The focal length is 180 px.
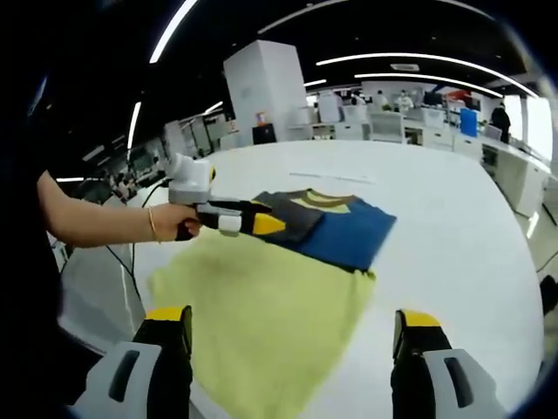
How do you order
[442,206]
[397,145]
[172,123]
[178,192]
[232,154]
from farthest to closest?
[172,123] → [232,154] → [397,145] → [442,206] → [178,192]

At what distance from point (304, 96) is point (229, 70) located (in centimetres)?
154.8

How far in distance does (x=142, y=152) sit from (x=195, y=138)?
1.770 meters

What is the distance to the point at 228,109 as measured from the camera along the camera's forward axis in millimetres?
2983

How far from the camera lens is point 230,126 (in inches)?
125.75

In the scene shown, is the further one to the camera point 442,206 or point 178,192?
point 442,206

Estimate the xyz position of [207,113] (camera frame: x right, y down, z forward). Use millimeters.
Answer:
(-2567, -3449, 4614)

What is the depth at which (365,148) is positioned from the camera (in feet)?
2.502

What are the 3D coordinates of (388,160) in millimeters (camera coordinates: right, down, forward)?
(371, -241, 594)

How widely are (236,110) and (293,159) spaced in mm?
2974

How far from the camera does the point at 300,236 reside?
31.9cm

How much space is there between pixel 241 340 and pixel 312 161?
0.666m

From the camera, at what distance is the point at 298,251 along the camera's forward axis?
29.5 centimetres

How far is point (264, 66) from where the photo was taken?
2127mm

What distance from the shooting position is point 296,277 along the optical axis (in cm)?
25.5

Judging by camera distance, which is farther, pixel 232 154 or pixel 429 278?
pixel 232 154

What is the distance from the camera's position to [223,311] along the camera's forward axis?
0.736 feet

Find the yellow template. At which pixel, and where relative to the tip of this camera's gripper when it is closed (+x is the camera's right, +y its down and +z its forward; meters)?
(261, 319), offset (-0.045, 0.062, 0.079)
